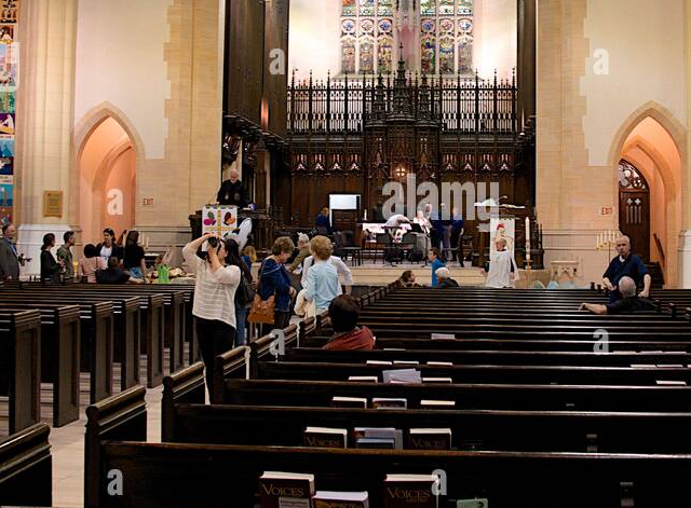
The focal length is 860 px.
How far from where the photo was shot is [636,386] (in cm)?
333

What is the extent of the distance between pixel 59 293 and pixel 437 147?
14.6 metres

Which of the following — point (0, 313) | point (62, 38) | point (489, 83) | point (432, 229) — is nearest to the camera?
point (0, 313)

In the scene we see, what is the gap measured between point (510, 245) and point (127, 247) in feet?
19.2

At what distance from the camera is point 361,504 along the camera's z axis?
6.41ft

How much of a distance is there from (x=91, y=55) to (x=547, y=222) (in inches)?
343

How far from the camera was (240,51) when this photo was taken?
17.3 m

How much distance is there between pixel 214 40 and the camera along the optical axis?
1608 centimetres

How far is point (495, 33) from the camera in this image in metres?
24.2

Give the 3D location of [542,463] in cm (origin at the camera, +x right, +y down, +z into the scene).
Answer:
(51, 54, 217)

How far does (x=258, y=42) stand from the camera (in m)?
19.1

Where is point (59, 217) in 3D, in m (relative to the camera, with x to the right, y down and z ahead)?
(-4.88, -0.63, 15.52)

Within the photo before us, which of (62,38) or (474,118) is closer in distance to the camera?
(62,38)

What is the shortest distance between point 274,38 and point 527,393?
61.3 ft

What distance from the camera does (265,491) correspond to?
206cm

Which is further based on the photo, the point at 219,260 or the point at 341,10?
the point at 341,10

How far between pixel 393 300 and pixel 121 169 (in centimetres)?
1239

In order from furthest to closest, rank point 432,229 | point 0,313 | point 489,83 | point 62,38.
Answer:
1. point 489,83
2. point 432,229
3. point 62,38
4. point 0,313

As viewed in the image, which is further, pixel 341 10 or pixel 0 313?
pixel 341 10

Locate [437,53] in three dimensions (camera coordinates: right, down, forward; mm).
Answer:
(2700, -5809, 24740)

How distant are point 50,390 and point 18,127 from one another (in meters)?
9.73

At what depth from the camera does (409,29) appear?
24.9 metres

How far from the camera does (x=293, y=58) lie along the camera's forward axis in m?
24.8
